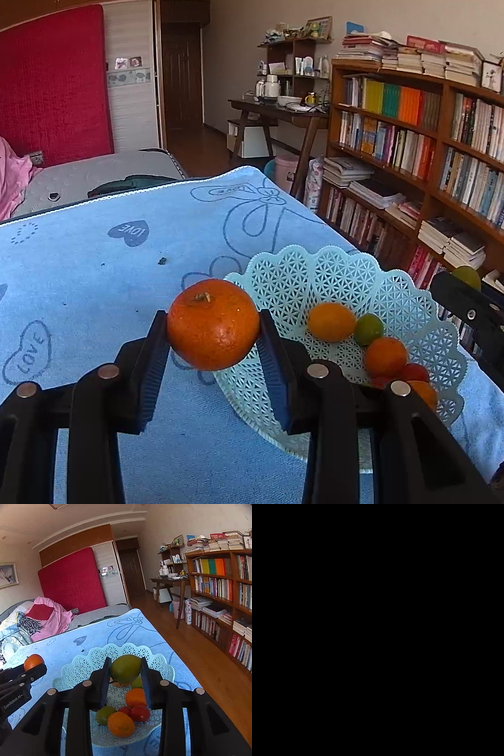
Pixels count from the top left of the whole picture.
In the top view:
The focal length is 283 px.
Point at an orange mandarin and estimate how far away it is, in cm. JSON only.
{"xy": [213, 323], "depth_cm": 10.1}
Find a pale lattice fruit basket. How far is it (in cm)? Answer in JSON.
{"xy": [312, 273], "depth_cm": 26.8}
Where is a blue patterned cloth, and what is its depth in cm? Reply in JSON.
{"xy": [32, 287], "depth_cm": 30.4}
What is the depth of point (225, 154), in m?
3.395
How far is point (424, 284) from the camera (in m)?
1.139
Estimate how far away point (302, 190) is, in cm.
205.9
